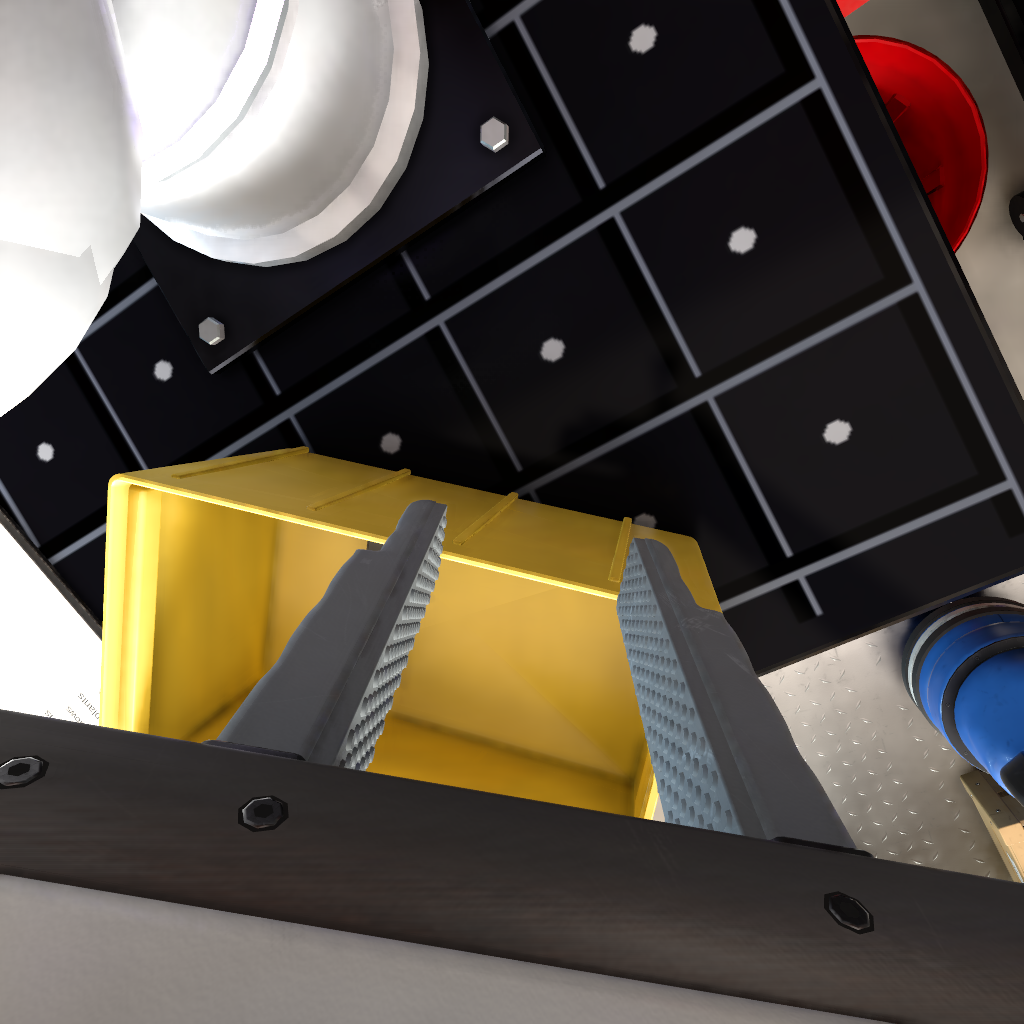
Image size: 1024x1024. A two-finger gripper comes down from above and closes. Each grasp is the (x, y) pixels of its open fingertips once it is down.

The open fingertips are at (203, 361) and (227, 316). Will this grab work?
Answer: No

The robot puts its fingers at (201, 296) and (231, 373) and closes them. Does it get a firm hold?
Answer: No

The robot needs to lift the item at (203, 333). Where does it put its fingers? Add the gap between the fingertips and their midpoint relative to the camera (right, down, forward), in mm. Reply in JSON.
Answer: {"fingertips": [[188, 326], [244, 335]], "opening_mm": 33, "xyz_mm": [-157, -96, 366]}

